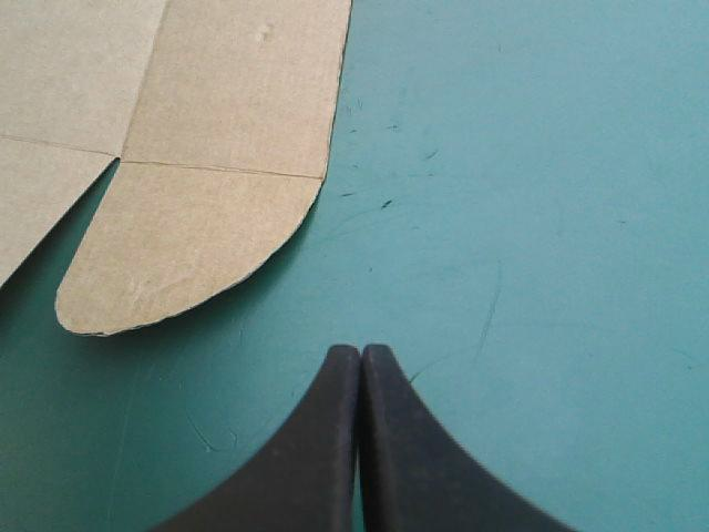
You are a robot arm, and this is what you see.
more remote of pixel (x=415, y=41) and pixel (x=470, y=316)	Pixel (x=415, y=41).
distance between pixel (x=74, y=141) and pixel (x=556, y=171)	19.7 centimetres.
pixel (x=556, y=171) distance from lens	20.6 centimetres.
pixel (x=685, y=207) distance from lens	19.6 centimetres.
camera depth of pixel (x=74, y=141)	23.4 centimetres.
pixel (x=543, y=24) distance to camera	21.1 centimetres.
